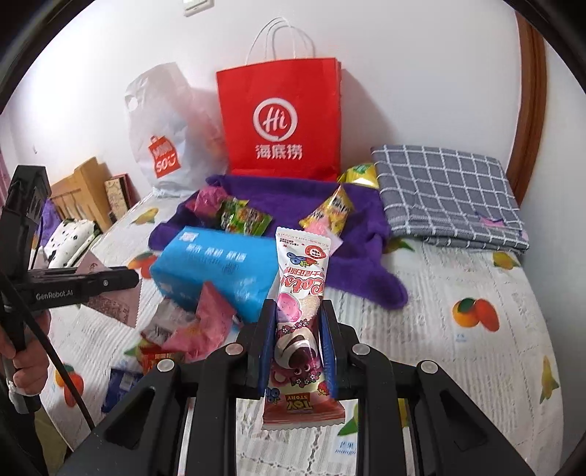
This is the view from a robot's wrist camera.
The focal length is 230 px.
What's the length of the vector from point (265, 83) to the pink ice-cream wrapper at (299, 314)? It may not be in the frame, in which case answer 'N/A'. 15.3 inches
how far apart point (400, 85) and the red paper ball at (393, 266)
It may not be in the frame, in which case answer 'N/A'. N/A
